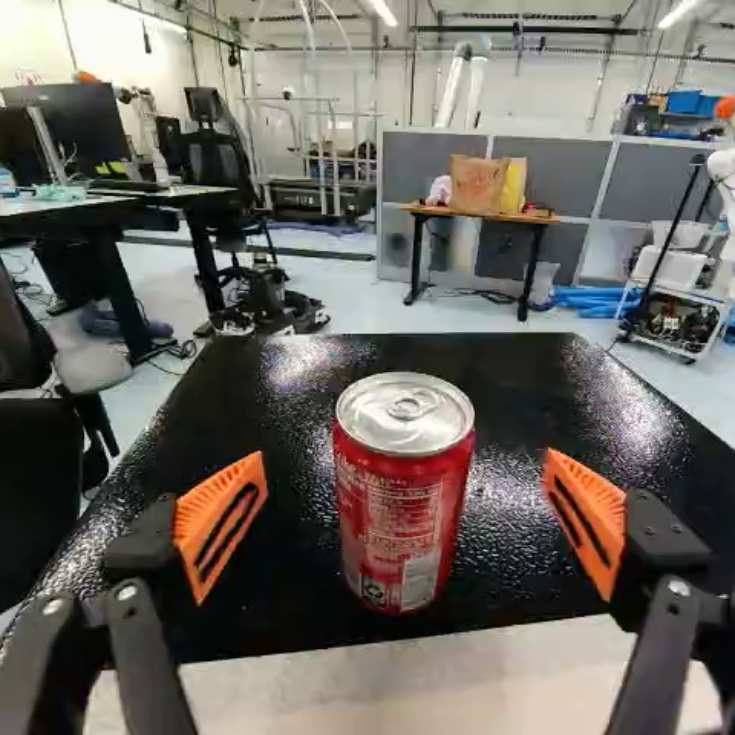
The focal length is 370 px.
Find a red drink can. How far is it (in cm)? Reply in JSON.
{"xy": [401, 512], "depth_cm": 14.3}
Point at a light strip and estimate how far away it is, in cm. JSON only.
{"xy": [405, 680], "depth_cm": 15.0}
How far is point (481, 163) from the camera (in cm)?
216.0
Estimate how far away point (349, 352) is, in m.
0.40
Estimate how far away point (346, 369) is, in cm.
37.0
